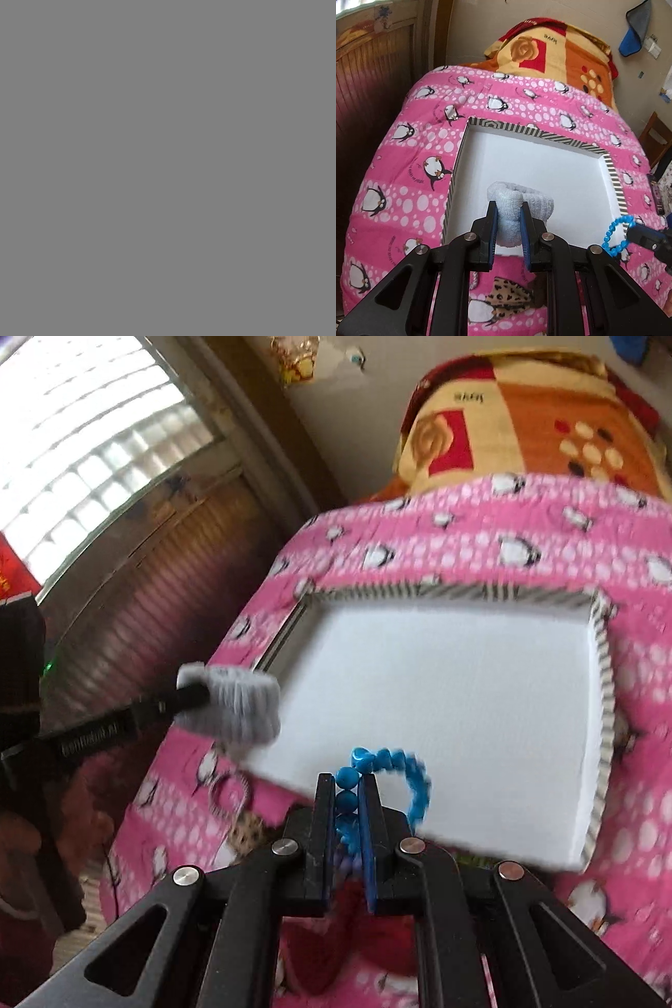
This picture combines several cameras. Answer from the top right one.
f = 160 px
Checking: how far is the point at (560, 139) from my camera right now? 31.7 centimeters.
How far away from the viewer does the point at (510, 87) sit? 41.2 centimeters.
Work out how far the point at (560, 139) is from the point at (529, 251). 28.7 centimeters.
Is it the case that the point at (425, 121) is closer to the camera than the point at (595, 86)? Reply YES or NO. YES.
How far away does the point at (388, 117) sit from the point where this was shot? 41.0 centimeters.
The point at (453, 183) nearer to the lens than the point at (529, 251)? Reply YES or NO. NO.
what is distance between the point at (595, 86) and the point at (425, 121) 60.1 centimeters.
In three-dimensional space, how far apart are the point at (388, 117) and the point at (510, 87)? 40.7 centimeters.
